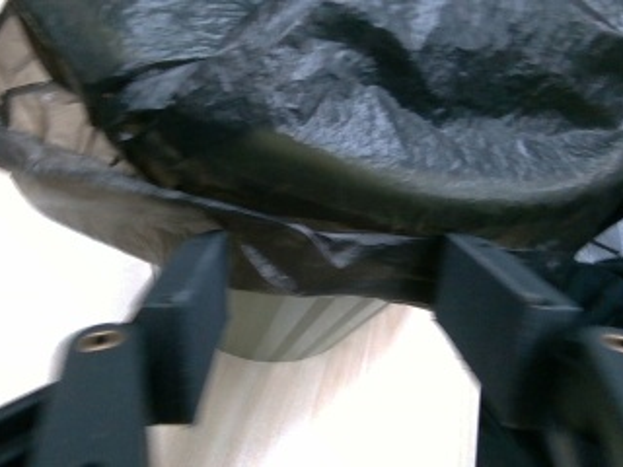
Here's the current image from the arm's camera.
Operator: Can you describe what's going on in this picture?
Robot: A crinkled, shiny dark plastic bag lines a pale container and hangs over its rim. Two dark gripper fingers reach in from the lower left and right, and a light wood-look surface shows below, washed out by bright light in places.
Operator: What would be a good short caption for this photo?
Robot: Gripper approaching a bag-lined bin
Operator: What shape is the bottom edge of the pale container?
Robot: Curved, like a rounded arc
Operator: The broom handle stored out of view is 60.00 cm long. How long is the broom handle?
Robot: The broom handle is 60.00 cm long.
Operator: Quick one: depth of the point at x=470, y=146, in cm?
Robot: 10.5
